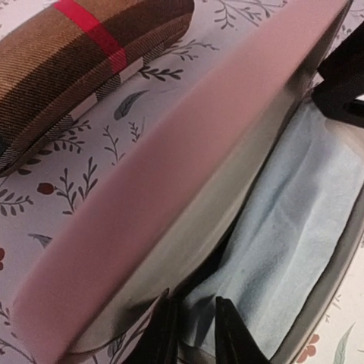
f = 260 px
Q: In the wrist view, how should the gripper be shifted to sit in line with the light blue cloth @ column 304, row 227?
A: Right: 5.3 centimeters, up: 1.5 centimeters
Q: Along the gripper's pointing direction, would the light blue cloth @ column 304, row 227 lie beyond a 1 centimeter advance? Yes or no?
A: Yes
